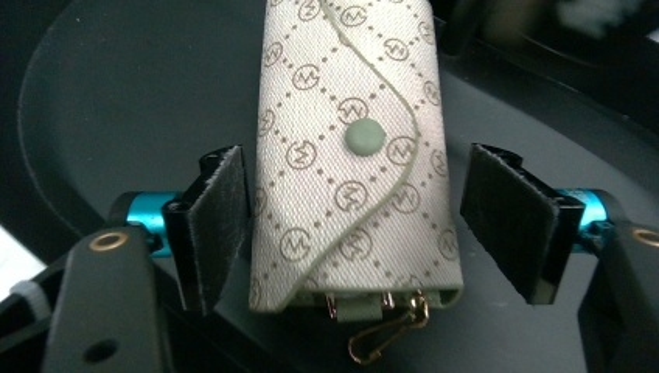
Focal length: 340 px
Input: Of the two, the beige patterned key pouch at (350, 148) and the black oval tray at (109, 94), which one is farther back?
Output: The black oval tray
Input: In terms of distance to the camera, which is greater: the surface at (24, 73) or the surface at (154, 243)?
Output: The surface at (24, 73)
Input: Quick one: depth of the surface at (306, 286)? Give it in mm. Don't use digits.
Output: Eighty-six millimetres
